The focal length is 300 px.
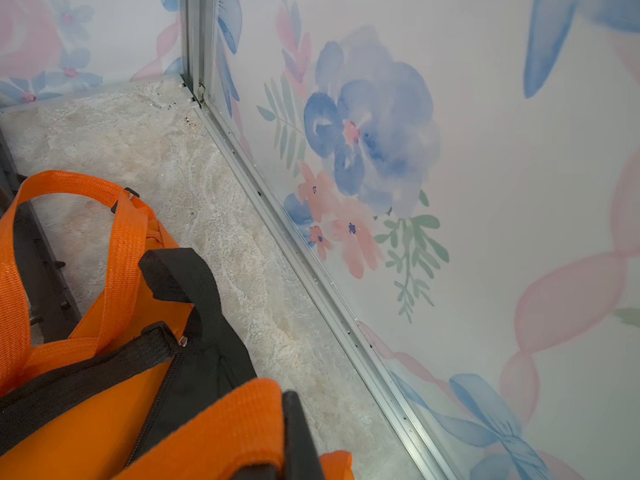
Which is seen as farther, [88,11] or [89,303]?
[88,11]

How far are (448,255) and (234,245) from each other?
0.750 ft

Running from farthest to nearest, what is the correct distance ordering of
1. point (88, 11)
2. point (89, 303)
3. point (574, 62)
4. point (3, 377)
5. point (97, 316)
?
point (88, 11), point (89, 303), point (97, 316), point (3, 377), point (574, 62)

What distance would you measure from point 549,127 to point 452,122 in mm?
53

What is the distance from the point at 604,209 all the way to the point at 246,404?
0.20 metres

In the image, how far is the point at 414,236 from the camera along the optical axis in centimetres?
27.4

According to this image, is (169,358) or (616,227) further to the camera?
(169,358)

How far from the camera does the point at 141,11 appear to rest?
0.34 metres

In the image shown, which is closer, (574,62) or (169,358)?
(574,62)

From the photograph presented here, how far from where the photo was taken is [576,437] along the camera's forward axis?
237 mm

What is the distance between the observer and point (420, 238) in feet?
0.88

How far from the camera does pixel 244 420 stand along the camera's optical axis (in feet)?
0.24

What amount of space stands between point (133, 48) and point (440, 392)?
543mm

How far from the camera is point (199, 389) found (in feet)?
0.76

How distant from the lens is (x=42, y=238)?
0.26 metres

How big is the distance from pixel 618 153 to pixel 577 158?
1.4 centimetres

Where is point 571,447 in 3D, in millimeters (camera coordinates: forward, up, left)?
(243, -144, -184)

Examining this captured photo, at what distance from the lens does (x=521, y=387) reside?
25.4 cm

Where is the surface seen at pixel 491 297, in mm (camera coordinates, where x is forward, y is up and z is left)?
(242, -41, -129)

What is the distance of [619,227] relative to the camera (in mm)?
172

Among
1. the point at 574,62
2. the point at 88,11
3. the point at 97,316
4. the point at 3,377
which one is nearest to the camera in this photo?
the point at 574,62

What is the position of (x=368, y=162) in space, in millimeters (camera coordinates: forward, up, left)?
(280, 67, -42)

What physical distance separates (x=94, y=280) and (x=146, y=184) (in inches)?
4.68
